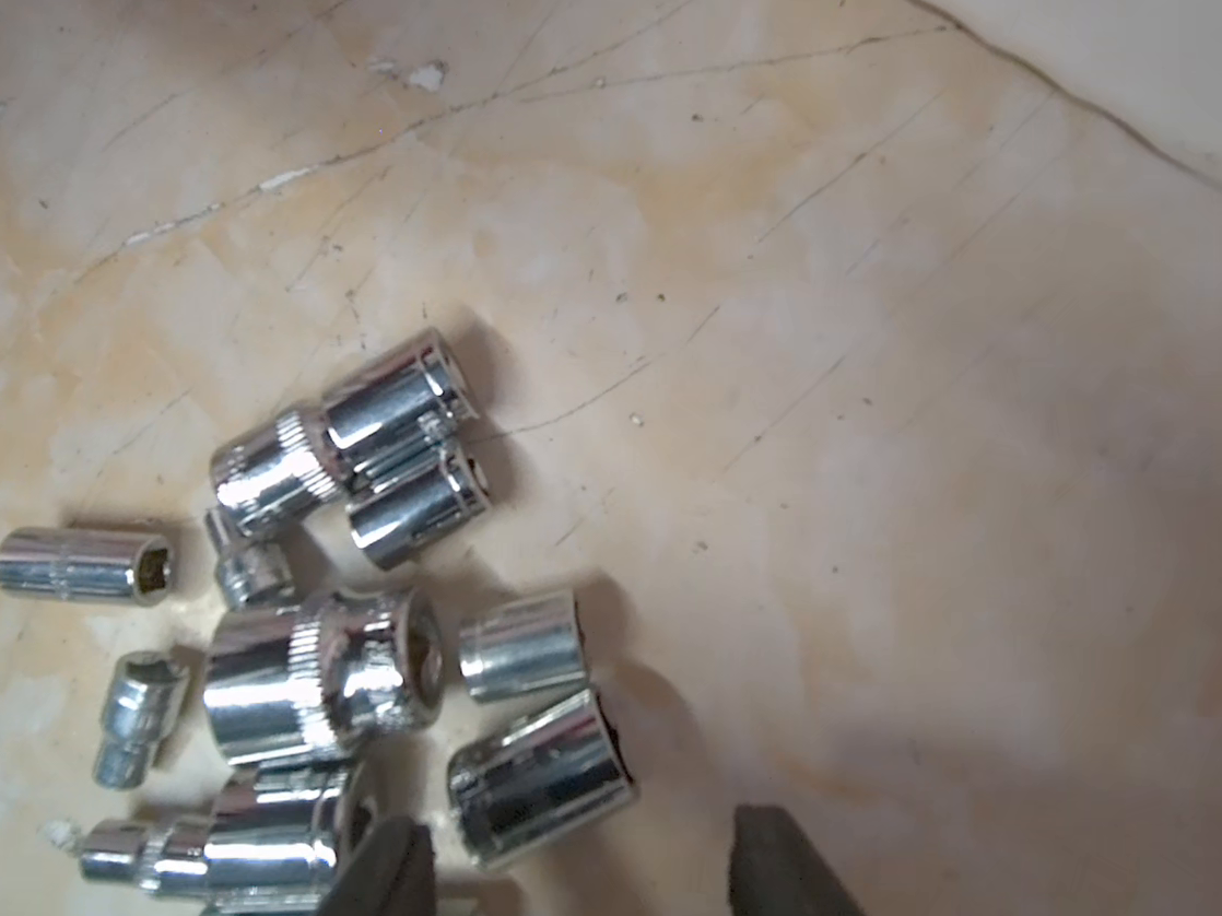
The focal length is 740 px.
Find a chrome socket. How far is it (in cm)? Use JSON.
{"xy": [540, 775], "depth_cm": 11.3}
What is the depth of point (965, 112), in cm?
12.9
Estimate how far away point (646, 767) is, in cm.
12.2
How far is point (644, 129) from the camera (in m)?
0.134
